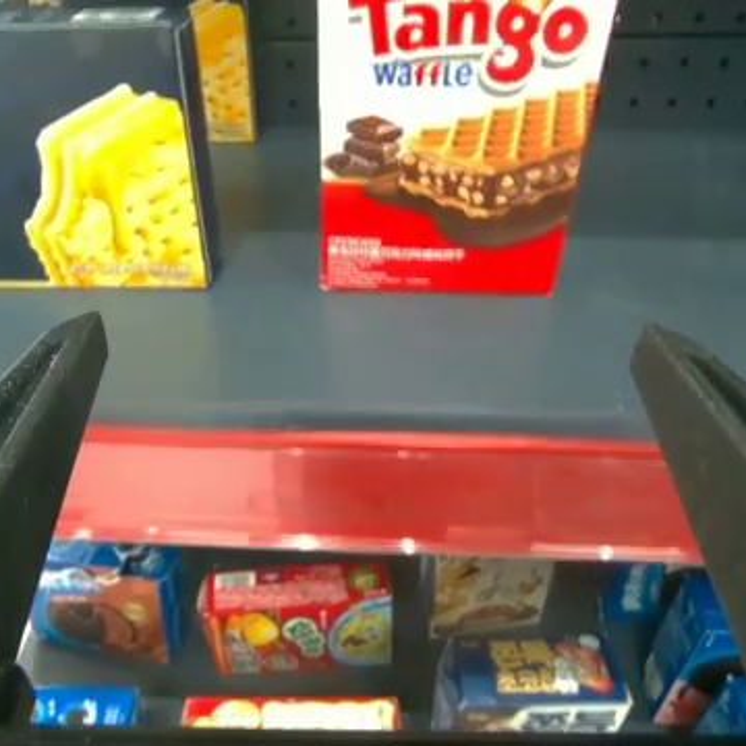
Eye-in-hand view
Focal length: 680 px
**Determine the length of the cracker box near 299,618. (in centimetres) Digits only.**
15.5

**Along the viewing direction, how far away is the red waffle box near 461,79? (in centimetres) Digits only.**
22.9

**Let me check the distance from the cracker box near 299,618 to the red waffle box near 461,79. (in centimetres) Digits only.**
44.3

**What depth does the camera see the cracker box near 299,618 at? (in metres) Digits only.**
0.553

